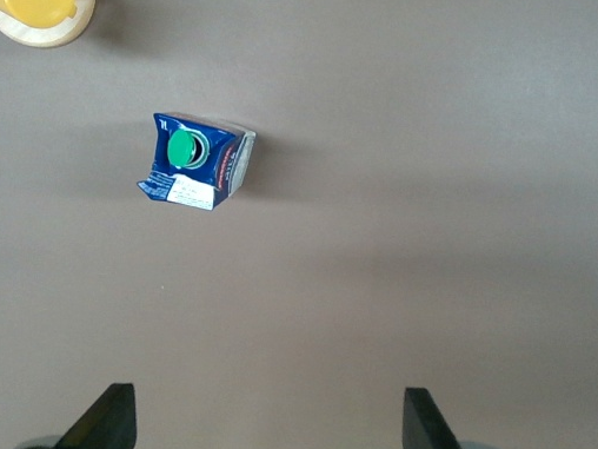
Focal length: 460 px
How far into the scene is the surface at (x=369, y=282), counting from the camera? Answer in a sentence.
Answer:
I'd estimate 61.4 centimeters.
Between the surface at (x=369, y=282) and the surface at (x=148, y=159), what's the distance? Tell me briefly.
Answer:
About 32.7 centimeters.
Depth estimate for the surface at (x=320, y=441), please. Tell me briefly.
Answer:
66.4 centimeters, roughly.
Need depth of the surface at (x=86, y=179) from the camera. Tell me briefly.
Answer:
58.1 centimeters, roughly.
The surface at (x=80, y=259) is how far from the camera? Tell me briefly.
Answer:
Depth: 60.3 centimeters.
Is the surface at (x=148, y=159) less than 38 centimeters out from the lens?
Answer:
no
